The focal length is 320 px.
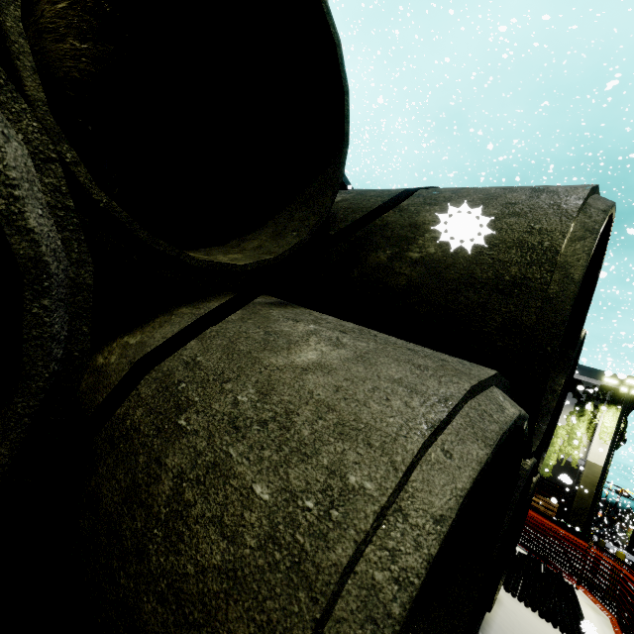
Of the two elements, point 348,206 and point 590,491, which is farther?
point 590,491

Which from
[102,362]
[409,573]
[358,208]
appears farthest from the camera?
[358,208]

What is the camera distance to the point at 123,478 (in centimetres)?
108

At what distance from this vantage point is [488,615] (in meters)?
3.92

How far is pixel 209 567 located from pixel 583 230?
88.3 inches

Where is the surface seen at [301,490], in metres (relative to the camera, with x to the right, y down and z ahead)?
(-0.04, 0.44, 0.80)

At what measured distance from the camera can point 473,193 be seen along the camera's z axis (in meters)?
2.26

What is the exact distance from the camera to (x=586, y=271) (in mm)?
2785

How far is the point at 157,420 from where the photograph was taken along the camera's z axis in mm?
1178

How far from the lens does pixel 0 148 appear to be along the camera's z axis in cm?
70

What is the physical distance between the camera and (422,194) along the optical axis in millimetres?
2504

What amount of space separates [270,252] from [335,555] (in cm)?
186

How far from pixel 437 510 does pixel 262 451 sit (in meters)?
0.48

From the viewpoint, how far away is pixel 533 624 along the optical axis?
437 centimetres

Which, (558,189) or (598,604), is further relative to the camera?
(598,604)

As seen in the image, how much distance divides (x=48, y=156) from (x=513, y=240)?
2.06 m

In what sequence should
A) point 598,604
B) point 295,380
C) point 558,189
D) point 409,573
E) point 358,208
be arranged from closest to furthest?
point 409,573
point 295,380
point 558,189
point 358,208
point 598,604

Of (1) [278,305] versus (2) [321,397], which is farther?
(1) [278,305]

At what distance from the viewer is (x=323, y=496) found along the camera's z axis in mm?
775

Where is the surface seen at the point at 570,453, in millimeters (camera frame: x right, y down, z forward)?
(16355, 8802, 20484)

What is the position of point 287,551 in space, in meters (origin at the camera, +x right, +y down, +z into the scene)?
(-0.07, 0.53, 0.72)

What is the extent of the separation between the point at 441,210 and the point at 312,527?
2.11 m

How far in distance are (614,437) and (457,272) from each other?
23.8m
